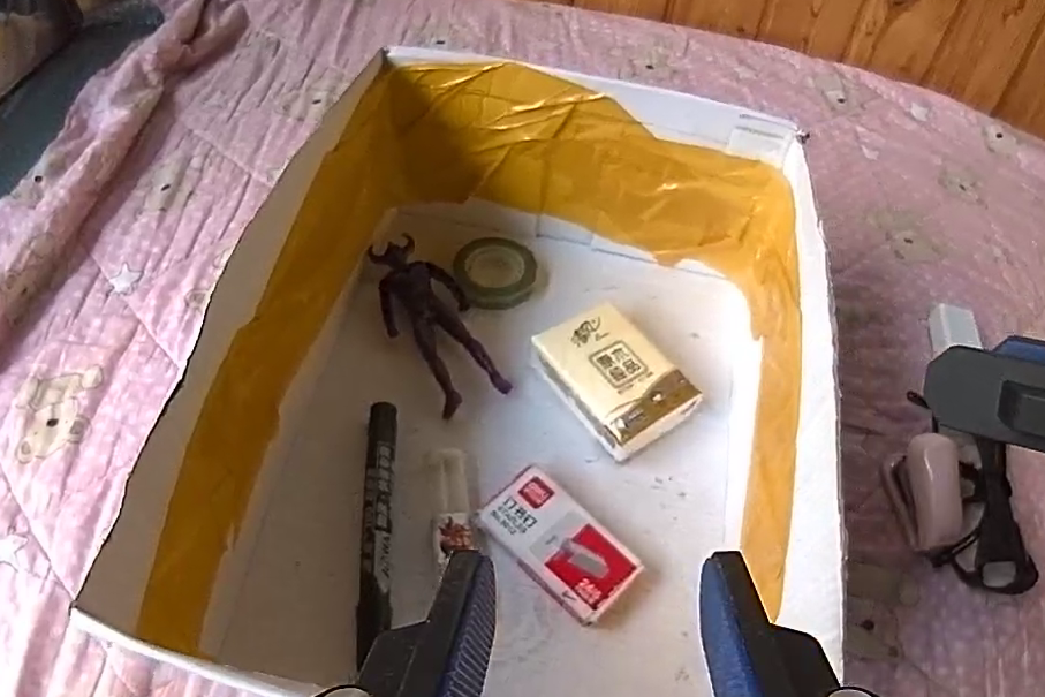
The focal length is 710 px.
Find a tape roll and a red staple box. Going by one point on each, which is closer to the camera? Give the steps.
Tape roll: pixel (499, 272), depth ≈ 40.2 cm
Red staple box: pixel (562, 543), depth ≈ 30.5 cm
Depths: 30.5 < 40.2
Answer: red staple box
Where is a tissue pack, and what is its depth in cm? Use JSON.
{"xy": [618, 379], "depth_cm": 34.5}
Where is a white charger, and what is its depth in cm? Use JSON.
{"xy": [952, 324], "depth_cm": 41.8}
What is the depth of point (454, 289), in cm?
38.1
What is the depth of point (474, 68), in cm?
33.4
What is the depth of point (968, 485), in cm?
36.7
